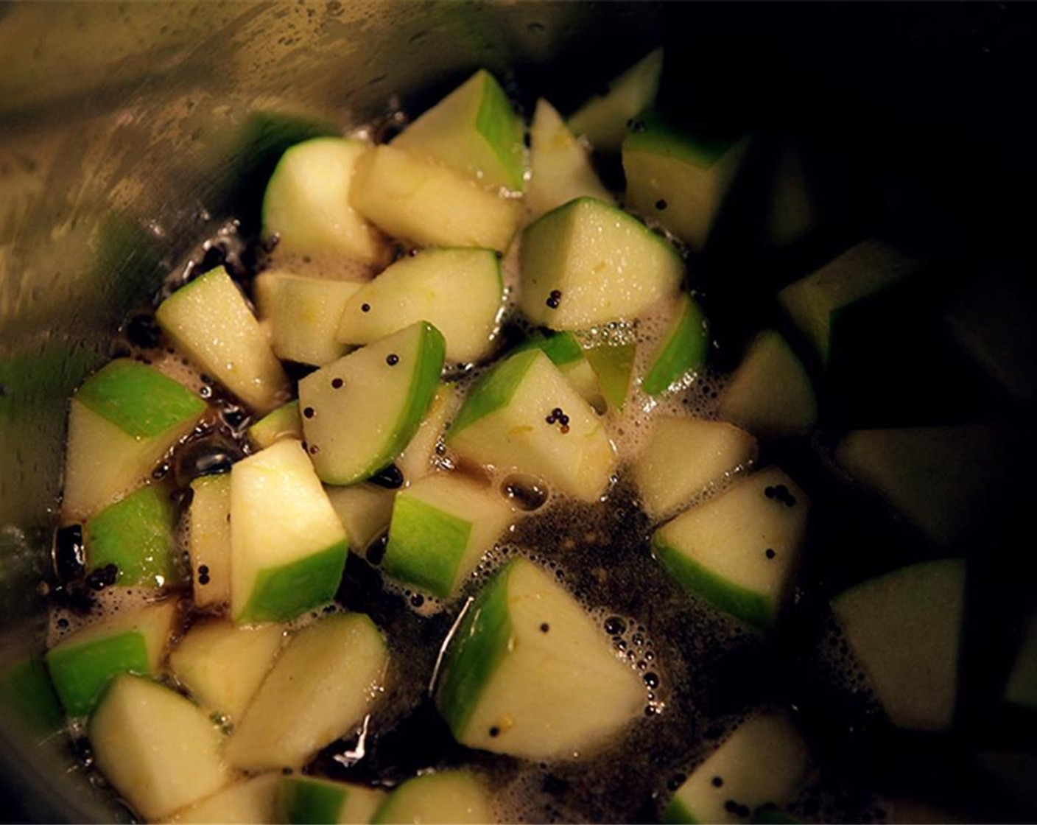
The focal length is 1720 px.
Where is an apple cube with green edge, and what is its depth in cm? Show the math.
Position in the image: (533, 672)
Edges: (460, 616), (616, 736)
Size in pixels = √((616 - 460)² + (736 - 616)²) = 197 px
Real size ≈ 2.5 cm
Distance = focal length · real size / size in pixels = 1720 · 2.5 / 197 = 21.8 cm
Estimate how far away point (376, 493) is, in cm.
23.5
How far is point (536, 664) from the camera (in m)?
0.214
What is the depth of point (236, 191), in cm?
25.9
